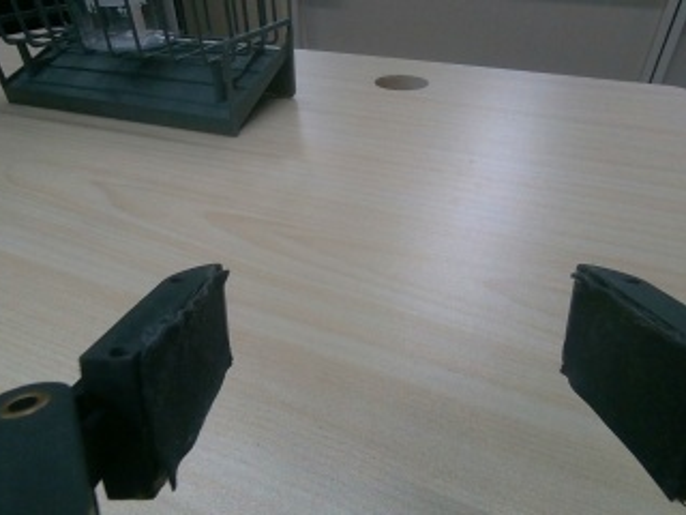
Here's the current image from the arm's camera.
distance between point (526, 372) and point (61, 162) (millimetres)	298
point (674, 104) camera depth (millimetres)	367
measured depth of point (470, 204) (millimetres)	249
viewer distance to point (116, 380) (millimetres)	62
which nearer point (61, 162) or point (526, 372)	point (526, 372)
point (76, 329) camera depth (millimetres)	181
distance from camera to point (374, 451) (millimetres)	138
real distance point (116, 380) to point (374, 451) (millimetres)	95
